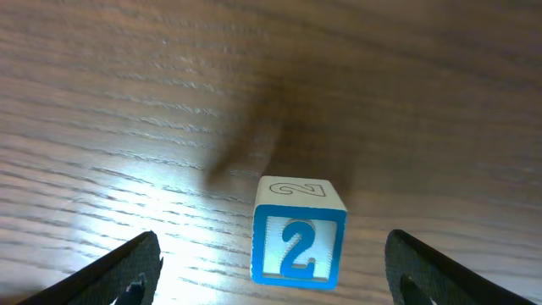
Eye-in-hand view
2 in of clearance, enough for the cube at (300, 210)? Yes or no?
yes
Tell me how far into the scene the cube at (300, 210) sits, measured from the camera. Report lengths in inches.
3.5 in
